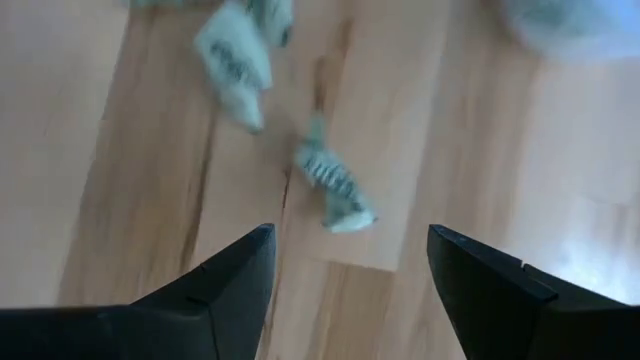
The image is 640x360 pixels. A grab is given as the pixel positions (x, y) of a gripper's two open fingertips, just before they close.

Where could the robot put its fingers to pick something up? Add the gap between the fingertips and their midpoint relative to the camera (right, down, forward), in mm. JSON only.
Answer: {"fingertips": [[282, 216], [376, 165]], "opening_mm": 46, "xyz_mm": [4, 4, 138]}

